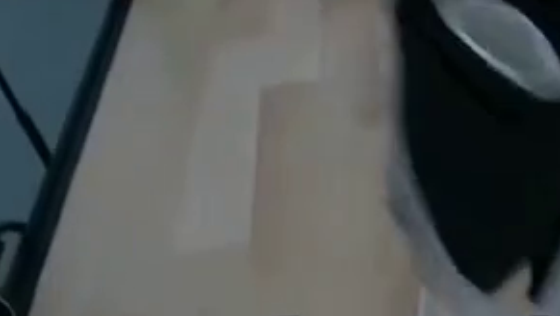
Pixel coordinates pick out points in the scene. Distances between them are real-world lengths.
Point column 274, row 299 lies at a distance from point column 168, row 168 of about 127 millimetres.
The scene depth at point column 168, row 168 is 394 millimetres.
From point column 374, row 6 to point column 380, row 220 it is 214 millimetres.
The camera's distance to point column 141, row 176 is greater than its distance to point column 380, row 220 by 69 millimetres.
From where the picture was taken, point column 274, row 299 is about 303 millimetres away.
